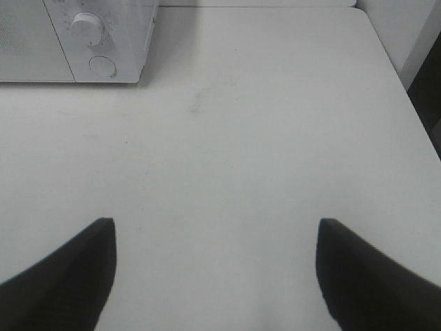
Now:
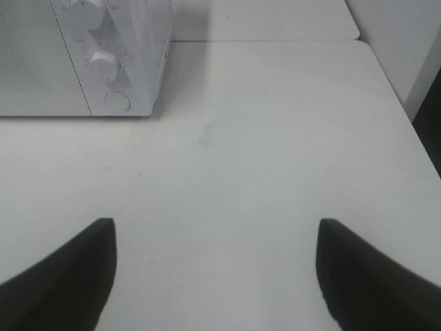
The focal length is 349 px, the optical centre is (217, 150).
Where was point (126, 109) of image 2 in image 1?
[111, 76]
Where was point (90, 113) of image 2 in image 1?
[74, 79]
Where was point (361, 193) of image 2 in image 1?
[352, 163]
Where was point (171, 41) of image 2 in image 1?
[160, 6]
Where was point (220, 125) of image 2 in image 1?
[210, 94]
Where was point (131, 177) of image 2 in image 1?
[118, 146]
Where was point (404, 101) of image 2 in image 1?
[398, 71]
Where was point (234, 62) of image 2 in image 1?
[225, 28]
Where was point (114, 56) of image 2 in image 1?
[97, 18]
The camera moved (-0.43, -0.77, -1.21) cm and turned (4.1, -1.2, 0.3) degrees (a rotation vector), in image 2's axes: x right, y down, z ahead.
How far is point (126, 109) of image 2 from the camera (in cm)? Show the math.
Same point in image 1: (111, 76)
Lens distortion: small
Corrected for the turn = (111, 76) rotated by (-4.1, 1.2, -0.3) degrees = (120, 103)
Parallax in x = 120 − 126 = -6 px, too small to triangulate
Depth by eye ≈ 52.9 cm
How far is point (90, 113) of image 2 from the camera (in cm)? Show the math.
Same point in image 1: (74, 79)
Lens distortion: small
Corrected for the turn = (74, 79) rotated by (-4.1, 1.2, -0.3) degrees = (84, 106)
Parallax in y = 106 − 113 = -7 px, too small to triangulate
Depth by eye ≈ 53.7 cm
